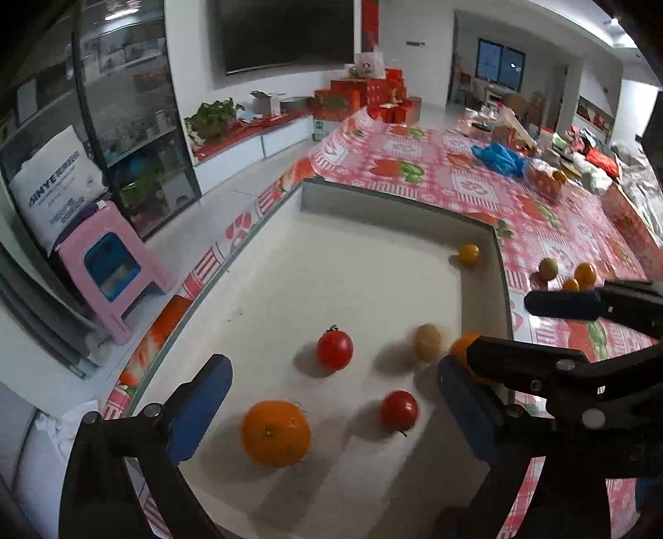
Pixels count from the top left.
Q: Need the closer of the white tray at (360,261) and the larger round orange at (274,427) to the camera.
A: larger round orange
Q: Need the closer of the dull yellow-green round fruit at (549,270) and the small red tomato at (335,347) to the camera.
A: small red tomato
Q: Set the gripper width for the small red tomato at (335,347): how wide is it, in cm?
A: 2.3
